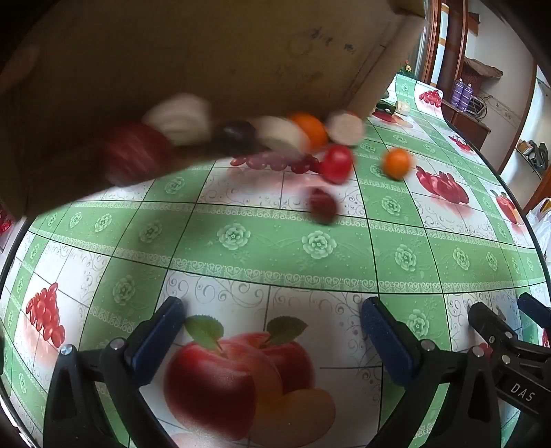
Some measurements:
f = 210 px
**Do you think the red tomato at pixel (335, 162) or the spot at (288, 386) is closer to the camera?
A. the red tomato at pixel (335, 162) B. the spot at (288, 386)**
B

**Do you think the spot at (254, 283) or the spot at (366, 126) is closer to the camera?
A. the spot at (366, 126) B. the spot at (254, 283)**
B

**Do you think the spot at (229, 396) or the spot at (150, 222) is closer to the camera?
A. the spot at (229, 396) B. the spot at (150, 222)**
A

